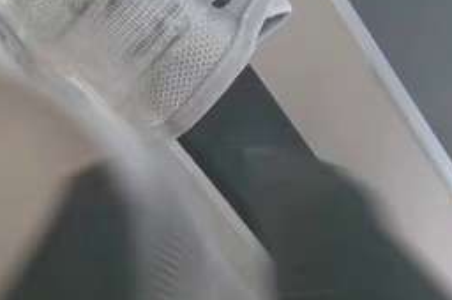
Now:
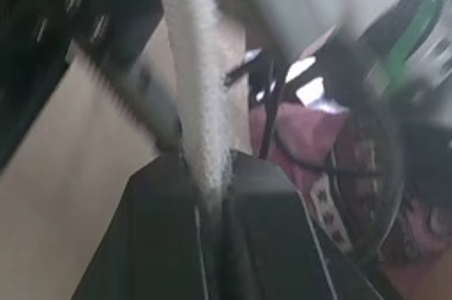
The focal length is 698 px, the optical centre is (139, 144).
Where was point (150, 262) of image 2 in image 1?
on the gripper
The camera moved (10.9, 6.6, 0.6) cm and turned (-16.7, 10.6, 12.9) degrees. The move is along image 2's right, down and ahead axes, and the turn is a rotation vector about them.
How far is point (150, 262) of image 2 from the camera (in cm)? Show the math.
Match in image 1: it moves with the camera, so can't triangulate
Depth by eye ≈ 6.7 cm
